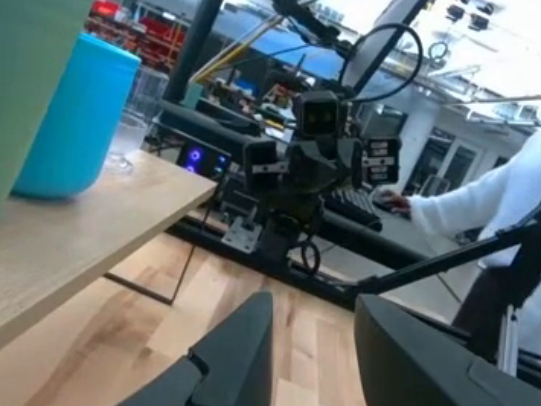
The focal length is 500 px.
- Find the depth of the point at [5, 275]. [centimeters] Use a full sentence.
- The depth of the point at [5, 275] is 20.3 cm.
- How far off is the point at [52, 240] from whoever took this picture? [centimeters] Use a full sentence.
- The point at [52, 240] lies at roughly 24.6 cm from the camera.
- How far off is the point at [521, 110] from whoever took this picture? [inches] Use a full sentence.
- The camera sees the point at [521, 110] at a depth of 184.2 in.
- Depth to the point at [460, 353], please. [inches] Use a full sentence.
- The camera sees the point at [460, 353] at a depth of 2.9 in.
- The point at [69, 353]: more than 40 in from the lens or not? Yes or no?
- no
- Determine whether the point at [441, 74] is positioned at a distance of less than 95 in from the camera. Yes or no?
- no
